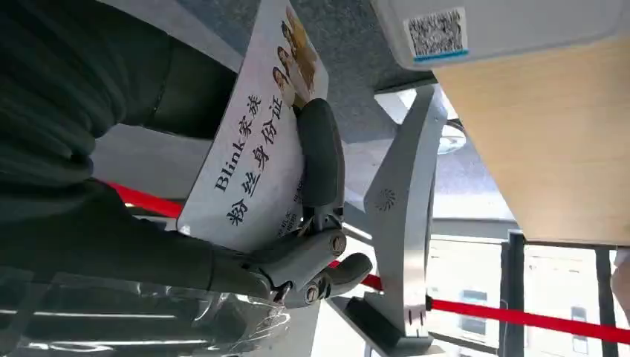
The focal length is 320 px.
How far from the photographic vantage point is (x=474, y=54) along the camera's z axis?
12.0 centimetres

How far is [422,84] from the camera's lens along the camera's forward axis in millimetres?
1256

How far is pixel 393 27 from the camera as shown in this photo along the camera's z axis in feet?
0.385

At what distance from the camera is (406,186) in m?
1.227

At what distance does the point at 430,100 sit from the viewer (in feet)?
4.392

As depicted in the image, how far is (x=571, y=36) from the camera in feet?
0.349
